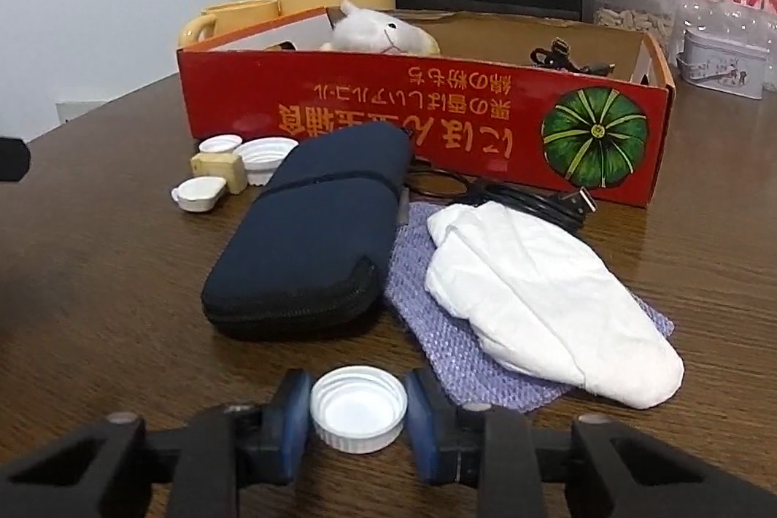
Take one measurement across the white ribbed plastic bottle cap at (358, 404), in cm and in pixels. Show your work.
Actual size ~ 2.3 cm
Opposite edges: (358, 365), (358, 454)
Size in the image = 454 - 365 = 89 px
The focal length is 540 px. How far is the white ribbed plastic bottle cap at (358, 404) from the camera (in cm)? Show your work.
Distance from the camera = focal length * actual size / size in the image = 540 * 2.3 / 89 = 14.0 cm
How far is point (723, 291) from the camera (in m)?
0.208
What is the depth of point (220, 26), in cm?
57.5
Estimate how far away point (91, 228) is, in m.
0.289
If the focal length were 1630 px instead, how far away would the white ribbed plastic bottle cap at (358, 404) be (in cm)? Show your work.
Distance from the camera = focal length * actual size / size in the image = 1630 * 2.3 / 89 = 42.1 cm
